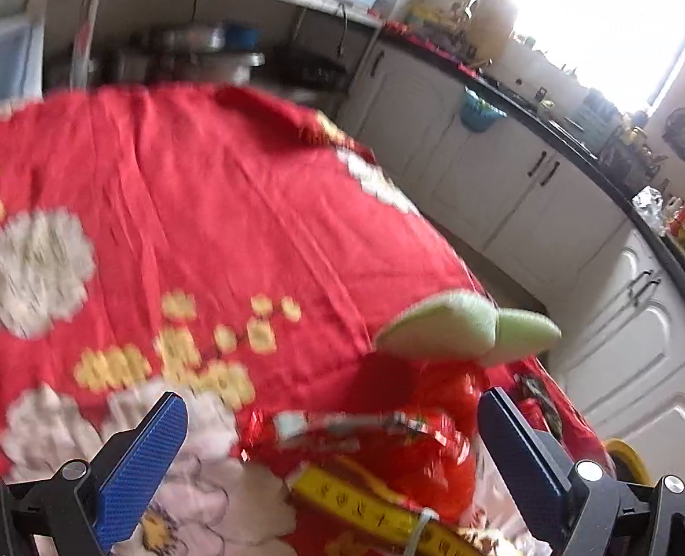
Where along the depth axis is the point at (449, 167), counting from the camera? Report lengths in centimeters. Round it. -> 140 centimeters
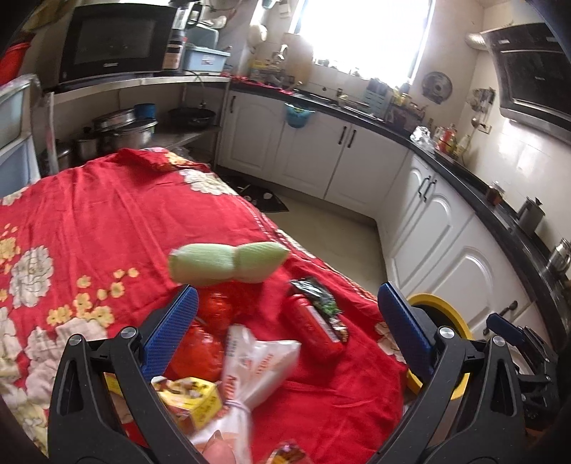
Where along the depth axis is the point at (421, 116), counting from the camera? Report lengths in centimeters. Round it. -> 140 centimeters
